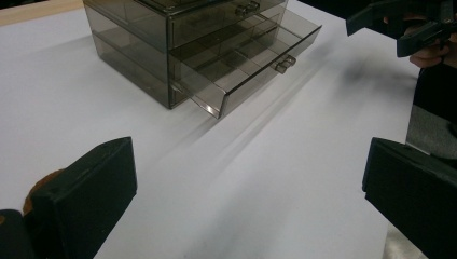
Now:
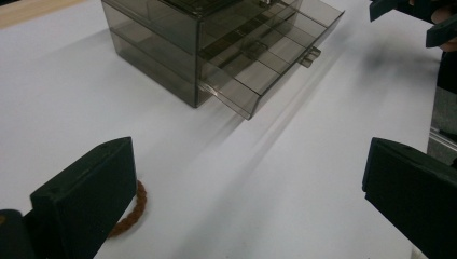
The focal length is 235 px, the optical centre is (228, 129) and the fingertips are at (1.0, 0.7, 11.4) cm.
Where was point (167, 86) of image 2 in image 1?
[145, 88]
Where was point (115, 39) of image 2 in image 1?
[97, 42]
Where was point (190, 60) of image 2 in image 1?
[162, 59]
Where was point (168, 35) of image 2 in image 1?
[143, 35]
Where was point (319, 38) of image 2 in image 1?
[294, 47]
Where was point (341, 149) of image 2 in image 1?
[315, 154]
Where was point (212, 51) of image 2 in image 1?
[186, 52]
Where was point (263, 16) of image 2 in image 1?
[241, 26]
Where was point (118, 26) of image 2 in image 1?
[101, 30]
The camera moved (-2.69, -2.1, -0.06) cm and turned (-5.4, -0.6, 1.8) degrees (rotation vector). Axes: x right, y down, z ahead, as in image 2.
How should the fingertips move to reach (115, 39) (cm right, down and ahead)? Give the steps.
Same point in image 1: (97, 42)
Lens distortion: small
Without the rotation = (97, 42) rotated by (5.4, 0.6, -1.8) degrees = (92, 21)
Shift in x = 92 - 115 = -23 px
Pixels from centre = 92 - 228 = -136 px
Depth = (focal length × move right - pixels from centre × move ahead) / shift = (235 × (-2.69) - (-136) × (-0.06)) / (-23) = (-632.15 - 8.16) / (-23) = -640.31 / (-23) = 27.8 cm
Right of the camera ≈ -13.5 cm
Down from the camera ≈ -10.8 cm
Offset = (right, down, depth) - fingertips = (-13.5, -10.8, 27.8) - (1.0, 0.7, 11.4) = (-14.5, -11.5, 16.4) cm
If I closed now, would that point be between the fingertips? no
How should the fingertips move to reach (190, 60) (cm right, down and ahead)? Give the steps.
Same point in image 1: (162, 59)
Lens distortion: small
Without the rotation = (162, 59) rotated by (5.4, 0.6, -1.8) degrees = (160, 37)
Shift in x = 160 - 190 = -30 px
Pixels from centre = 160 - 228 = -68 px
Depth = (focal length × move right - pixels from centre × move ahead) / shift = (235 × (-2.69) - (-68) × (-0.06)) / (-30) = (-632.15 - 4.08) / (-30) = -636.23 / (-30) = 21.2 cm
Right of the camera = (x - centre x) × depth / focal length = (190 - 228) × 21.2 / 235 = -3.4 cm
Down from the camera = (y - centre y) × depth / focal length = (60 - 129) × 21.2 / 235 = -6.2 cm
Offset = (right, down, depth) - fingertips = (-3.4, -6.2, 21.2) - (1.0, 0.7, 11.4) = (-4.4, -6.9, 9.8) cm
If I closed now, would that point be between the fingertips? no
